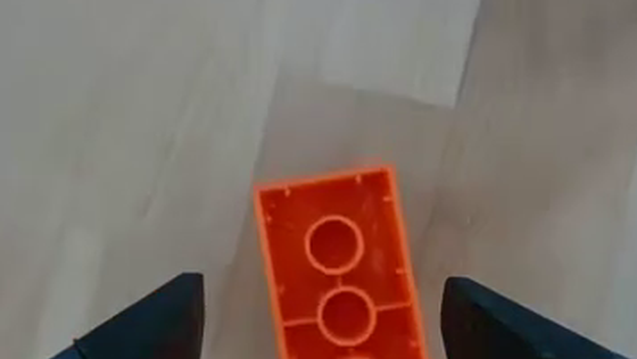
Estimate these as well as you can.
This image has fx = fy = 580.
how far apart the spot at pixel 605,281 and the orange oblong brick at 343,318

Close to 0.072 m.

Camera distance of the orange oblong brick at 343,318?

Estimated at 0.127 m.

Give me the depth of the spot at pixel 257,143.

Close to 0.153 m.

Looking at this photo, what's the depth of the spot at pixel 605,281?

0.151 m or so.

